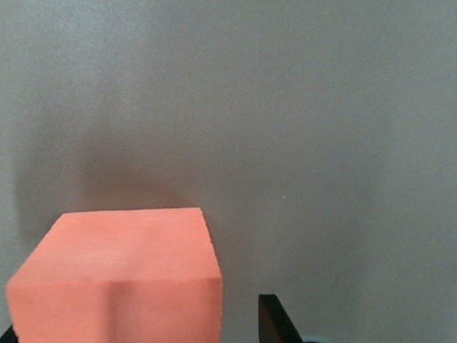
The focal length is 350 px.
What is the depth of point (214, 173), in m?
0.15
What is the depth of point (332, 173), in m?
0.15
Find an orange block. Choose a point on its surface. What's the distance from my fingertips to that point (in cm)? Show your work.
Where the fingertips would meet: at (156, 301), depth ~ 16.4 cm
Orange block: at (115, 299), depth ~ 9.8 cm
Ahead = object depth - fingertip depth = 9.8 - 16.4 = -6.6 cm
Right of the fingertips ~ -0.7 cm
Down from the fingertips ~ -2.5 cm
Distance = sqrt(ahead**2 + right**2 + down**2) = sqrt((-6.6)**2 + (-0.7)**2 + (-2.5)**2) = 7.1 cm
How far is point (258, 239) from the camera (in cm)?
16.1
